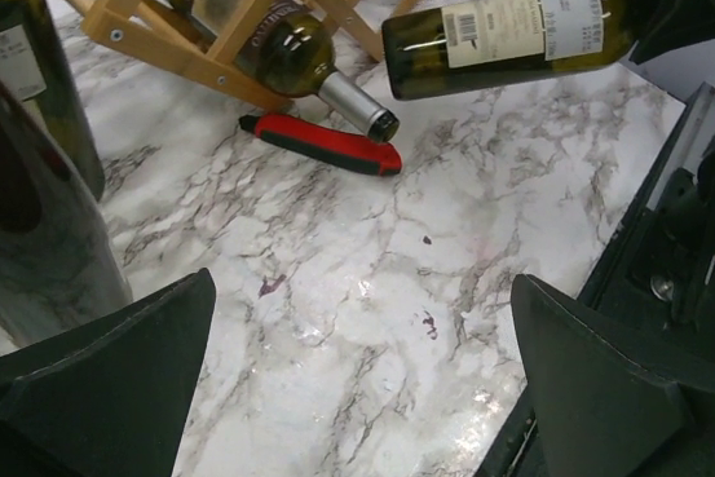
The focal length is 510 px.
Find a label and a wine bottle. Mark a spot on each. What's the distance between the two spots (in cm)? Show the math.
Label: at (5, 51), depth ≈ 26.9 cm
Wine bottle: at (565, 29), depth ≈ 40.3 cm
Difference across the image ≈ 35.4 cm
Depth difference = 40.3 − 26.9 = 13.4 cm
Total distance = √(difference across the image² + depth difference²) = √(35.4² + 13.4²) = 37.9 cm
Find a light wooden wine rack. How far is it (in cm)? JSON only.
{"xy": [163, 40], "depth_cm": 33.2}
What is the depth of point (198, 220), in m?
0.425
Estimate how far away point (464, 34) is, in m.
0.410
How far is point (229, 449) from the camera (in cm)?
33.6
